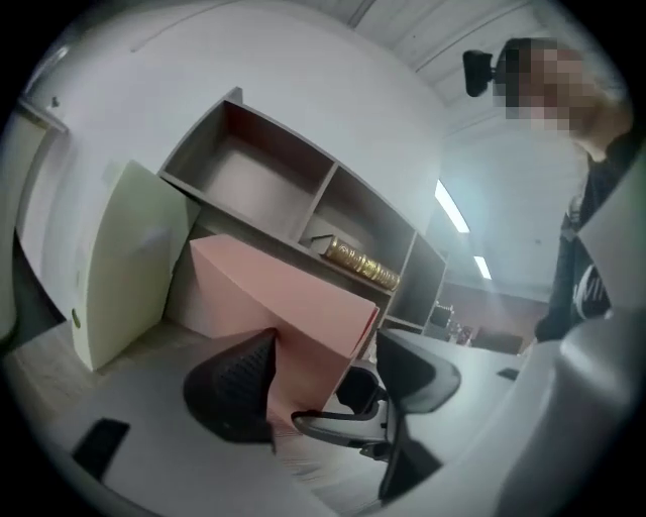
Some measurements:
The nearer to the camera, of the spot at pixel (419, 161) and the spot at pixel (297, 198), is the spot at pixel (297, 198).
From where the picture was taken, the spot at pixel (453, 166) is about 141.4cm away.
Between the spot at pixel (220, 213) and the spot at pixel (431, 247), the nearer to the camera turns out to be the spot at pixel (220, 213).
Taking depth into account, the spot at pixel (453, 166) and the spot at pixel (454, 197) are 60.7cm apart.
The camera depth at the spot at pixel (454, 197) is 183.9cm.
